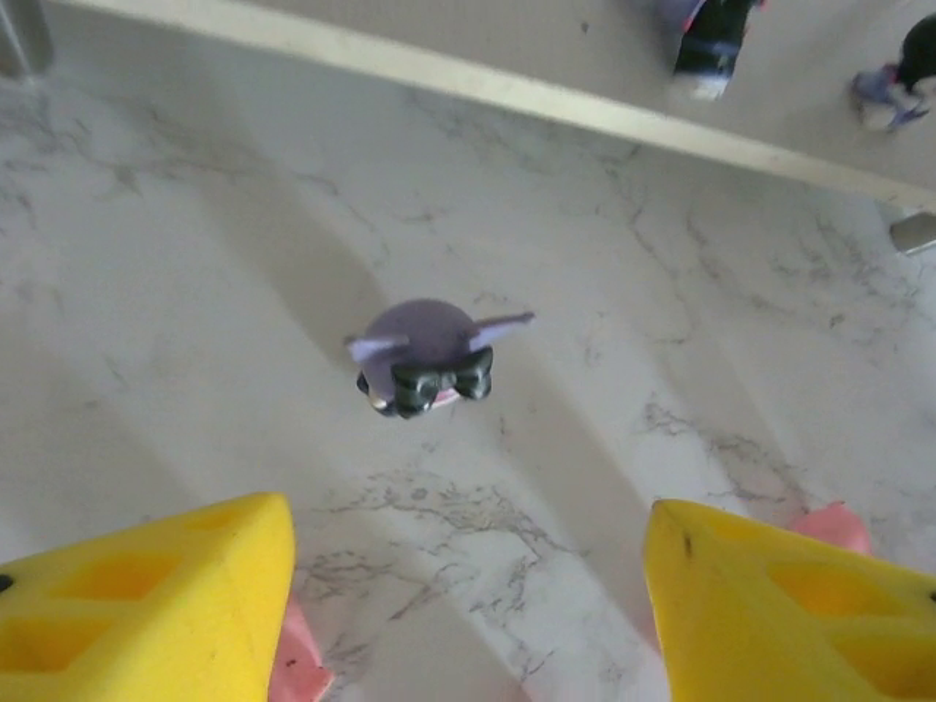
First claim: the dark purple-and-white figurine at (x=424, y=357) is not nearer the camera than the purple figurine at (x=892, y=95). Second claim: the purple figurine at (x=892, y=95) is not nearer the camera than the dark purple-and-white figurine at (x=424, y=357). Which is mistaken, the second claim or the first claim?
=> the first claim
Towing the dark purple-and-white figurine at (x=424, y=357) and the purple figurine at (x=892, y=95) away from the lens together, is the purple figurine at (x=892, y=95) the trailing one?
=> no
Which direction, left or right, would you tug the purple figurine at (x=892, y=95) to get it farther from the middle of the image?
=> right
If the dark purple-and-white figurine at (x=424, y=357) and the purple figurine at (x=892, y=95) swapped places, would the dark purple-and-white figurine at (x=424, y=357) end up farther right in the picture?
=> yes
